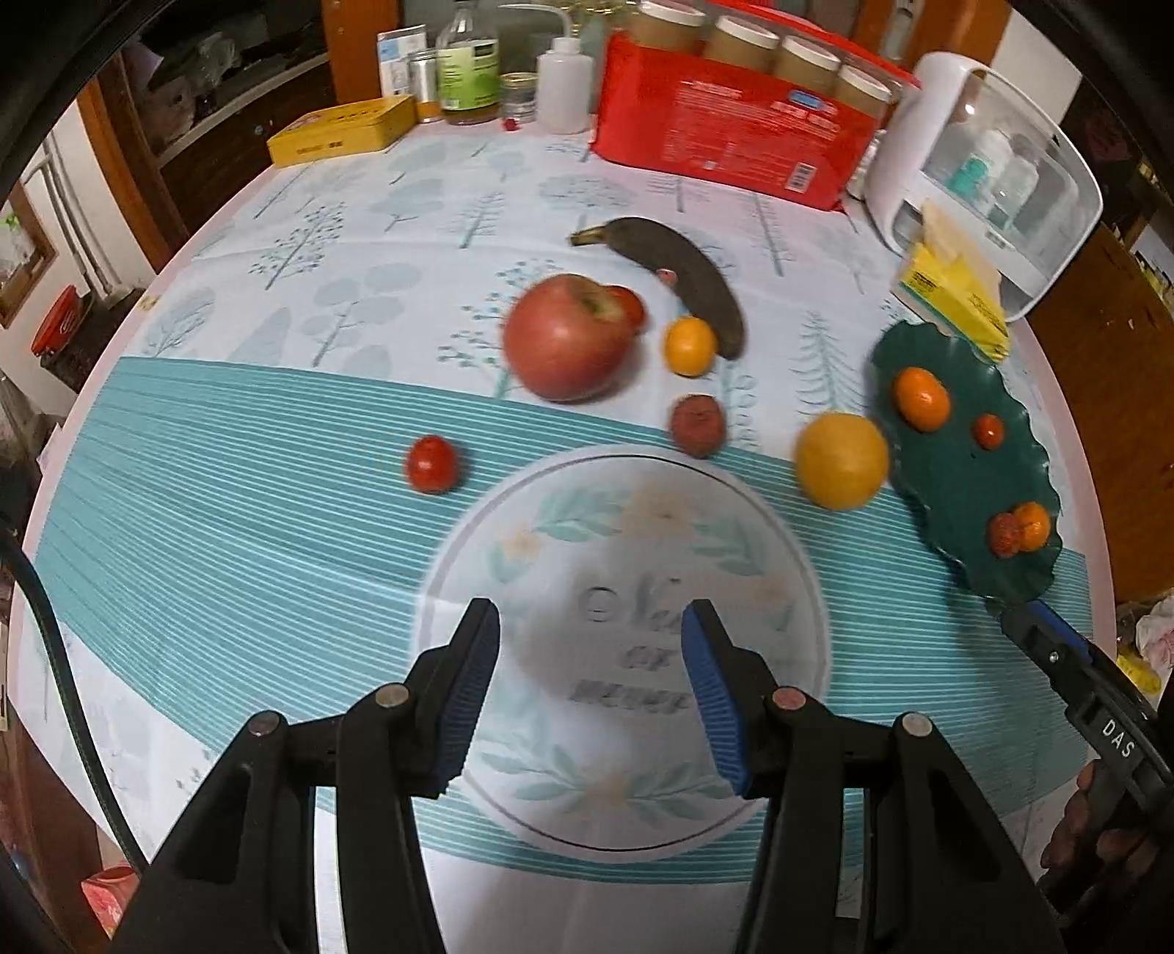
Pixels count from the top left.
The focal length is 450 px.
Judging by the image, how wide do you think the apple @ (569, 338) is (inches)? Digits only.
Answer:
2.5
what is distance between the green plate @ (968, 470) and the apple @ (569, 338)
[inches] Digits only.
Answer:
11.9
So how far away from us is the apple @ (569, 338) in this picture (inches)? Digits only.
Answer:
7.7
which of the tabletop @ (638, 660) and the green plate @ (968, 470) does the camera see from farther away
Answer:
green plate
